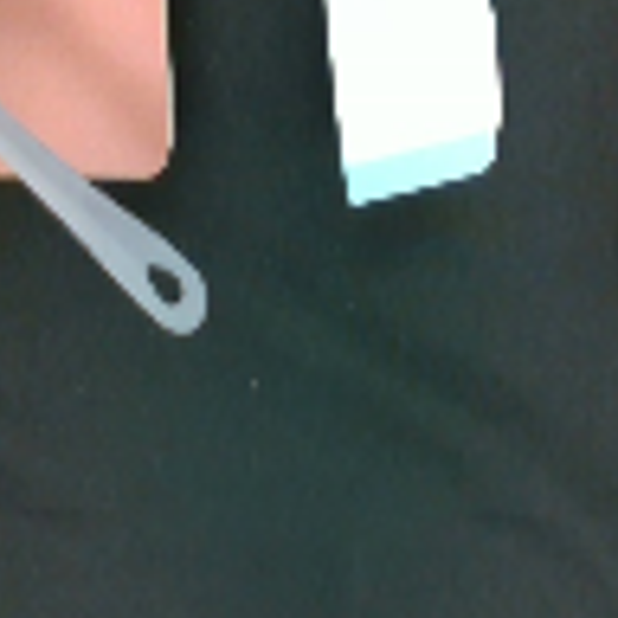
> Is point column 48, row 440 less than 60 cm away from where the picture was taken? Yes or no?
yes
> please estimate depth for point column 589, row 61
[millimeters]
305 mm
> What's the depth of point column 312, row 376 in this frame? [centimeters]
33.6 cm
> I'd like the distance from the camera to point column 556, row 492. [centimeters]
36.0 cm
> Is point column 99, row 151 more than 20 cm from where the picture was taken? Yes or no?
yes
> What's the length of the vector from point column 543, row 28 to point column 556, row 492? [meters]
0.156 m
